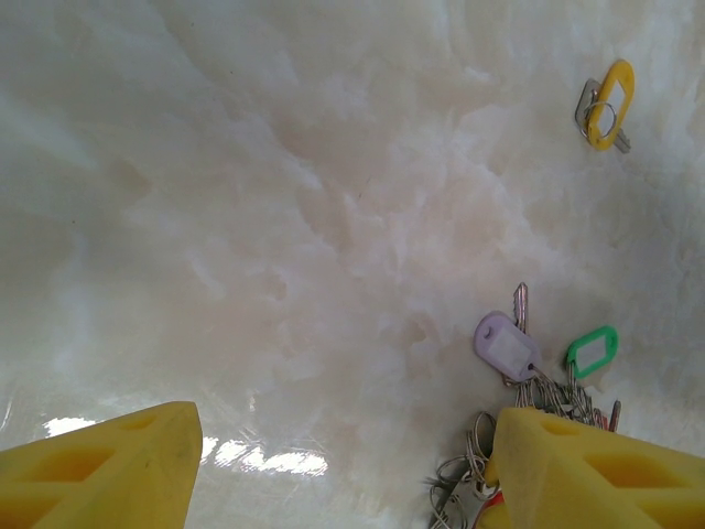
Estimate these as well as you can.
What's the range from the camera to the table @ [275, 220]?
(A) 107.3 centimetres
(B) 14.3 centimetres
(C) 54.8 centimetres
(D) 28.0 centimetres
B
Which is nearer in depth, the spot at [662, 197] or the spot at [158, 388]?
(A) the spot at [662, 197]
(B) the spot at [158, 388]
B
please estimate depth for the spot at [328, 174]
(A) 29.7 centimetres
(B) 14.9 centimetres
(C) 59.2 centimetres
B
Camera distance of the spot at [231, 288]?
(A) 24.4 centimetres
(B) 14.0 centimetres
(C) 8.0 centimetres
B
